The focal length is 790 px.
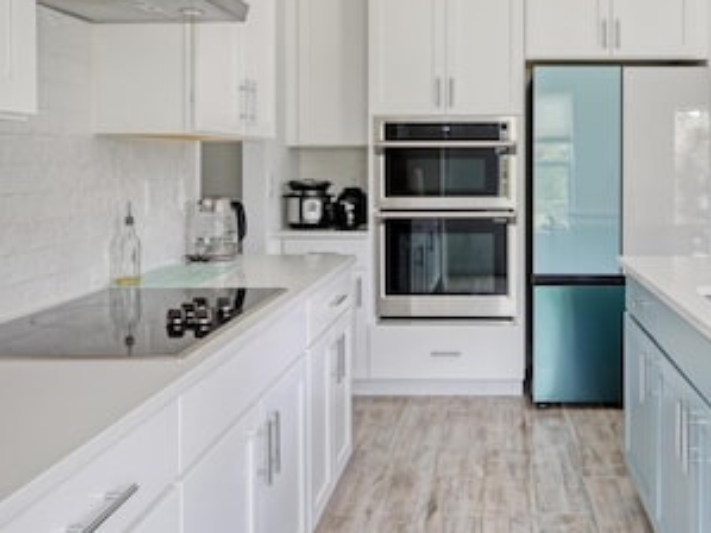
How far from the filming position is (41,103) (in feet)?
7.23

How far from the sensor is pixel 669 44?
12.2 feet

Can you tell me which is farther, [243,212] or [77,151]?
[243,212]

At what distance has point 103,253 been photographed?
255 cm

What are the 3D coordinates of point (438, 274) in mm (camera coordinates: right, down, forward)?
(433, 39, 4045)

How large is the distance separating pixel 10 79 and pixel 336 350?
1681mm

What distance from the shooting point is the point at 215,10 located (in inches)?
82.8

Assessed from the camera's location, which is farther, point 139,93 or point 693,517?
point 139,93

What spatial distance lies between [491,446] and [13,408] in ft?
8.08

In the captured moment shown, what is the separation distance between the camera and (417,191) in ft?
13.1

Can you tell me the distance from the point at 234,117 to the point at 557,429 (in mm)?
2075

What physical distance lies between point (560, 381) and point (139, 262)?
2.18 m

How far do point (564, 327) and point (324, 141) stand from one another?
163 cm

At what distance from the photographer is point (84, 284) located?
2442 millimetres

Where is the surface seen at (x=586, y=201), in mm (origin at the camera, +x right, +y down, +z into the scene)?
(1129, -315, 3738)

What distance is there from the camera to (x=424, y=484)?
3.14 meters

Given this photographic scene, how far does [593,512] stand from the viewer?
9.17ft

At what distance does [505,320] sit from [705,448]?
2.28 m

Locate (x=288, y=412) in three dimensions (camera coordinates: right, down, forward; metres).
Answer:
(-0.17, 0.38, 2.25)

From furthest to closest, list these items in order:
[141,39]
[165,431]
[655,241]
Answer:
[655,241], [141,39], [165,431]

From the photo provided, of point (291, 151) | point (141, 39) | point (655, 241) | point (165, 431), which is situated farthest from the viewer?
point (291, 151)

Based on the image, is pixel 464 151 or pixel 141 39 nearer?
pixel 141 39

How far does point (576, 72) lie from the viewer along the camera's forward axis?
365 centimetres
